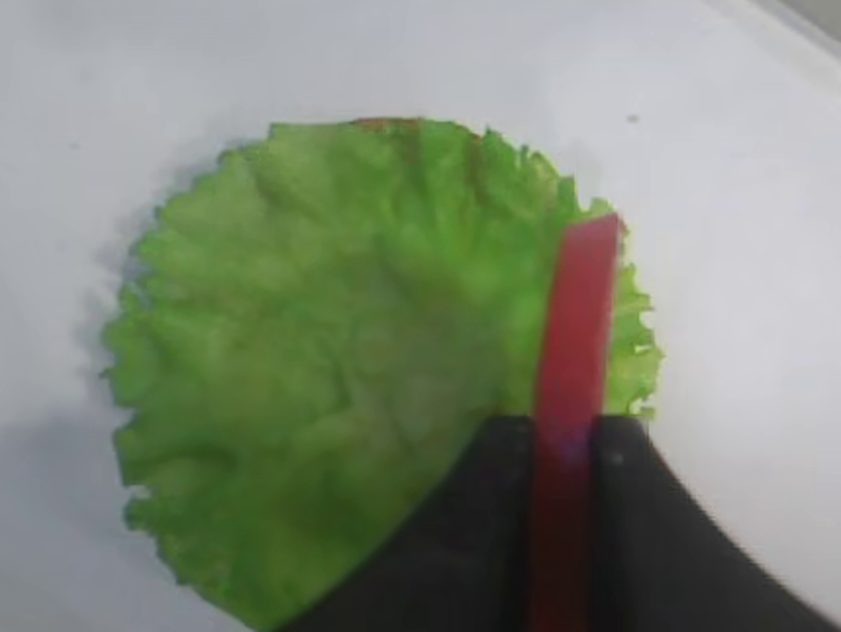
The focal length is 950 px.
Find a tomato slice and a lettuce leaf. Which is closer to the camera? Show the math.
Tomato slice: at (571, 440), depth: about 11.5 cm
Lettuce leaf: at (324, 381), depth: about 20.4 cm
Compare the depths: 11.5 < 20.4
Answer: tomato slice
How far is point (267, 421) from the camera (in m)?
0.201
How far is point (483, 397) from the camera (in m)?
0.210
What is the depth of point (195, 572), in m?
0.195
